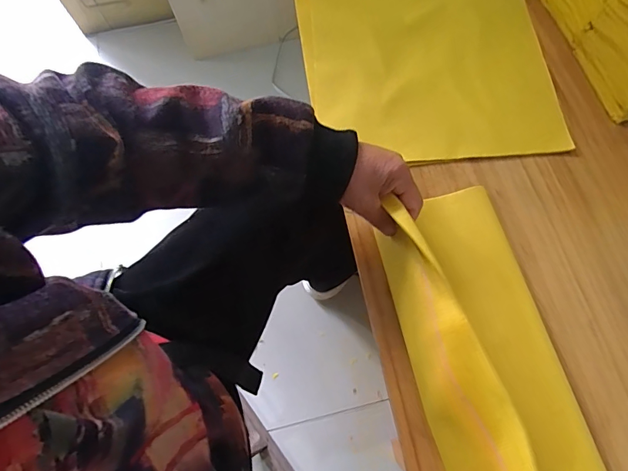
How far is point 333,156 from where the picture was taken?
13.55 inches

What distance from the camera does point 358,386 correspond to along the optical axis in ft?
2.61

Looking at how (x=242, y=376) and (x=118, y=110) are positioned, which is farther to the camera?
(x=242, y=376)

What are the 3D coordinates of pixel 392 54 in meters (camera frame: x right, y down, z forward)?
(0.104, -0.232, 0.517)

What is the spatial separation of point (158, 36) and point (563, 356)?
1.25 metres

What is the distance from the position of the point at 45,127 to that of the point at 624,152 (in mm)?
566

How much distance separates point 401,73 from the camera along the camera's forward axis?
0.51 meters

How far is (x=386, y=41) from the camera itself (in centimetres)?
52.6

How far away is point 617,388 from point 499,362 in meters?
0.11

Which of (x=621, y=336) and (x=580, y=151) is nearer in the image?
(x=621, y=336)

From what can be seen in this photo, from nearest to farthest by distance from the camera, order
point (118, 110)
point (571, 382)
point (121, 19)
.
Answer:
point (118, 110) → point (571, 382) → point (121, 19)

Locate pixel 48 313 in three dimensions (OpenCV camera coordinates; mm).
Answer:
(-131, 40, 208)

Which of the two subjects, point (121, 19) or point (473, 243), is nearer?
point (473, 243)

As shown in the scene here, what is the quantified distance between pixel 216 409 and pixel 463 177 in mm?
353

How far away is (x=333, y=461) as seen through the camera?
78.1 cm

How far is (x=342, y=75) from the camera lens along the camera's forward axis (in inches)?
20.00

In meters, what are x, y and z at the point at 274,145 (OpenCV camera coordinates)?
(-0.031, -0.073, 0.333)

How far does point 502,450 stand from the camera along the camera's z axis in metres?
0.28

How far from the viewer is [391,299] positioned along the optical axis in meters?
0.40

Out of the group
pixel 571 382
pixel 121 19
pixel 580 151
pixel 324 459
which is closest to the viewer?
pixel 571 382

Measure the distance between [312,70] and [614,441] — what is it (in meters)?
0.51

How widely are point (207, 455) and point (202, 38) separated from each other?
3.555 feet

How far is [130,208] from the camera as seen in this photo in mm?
354
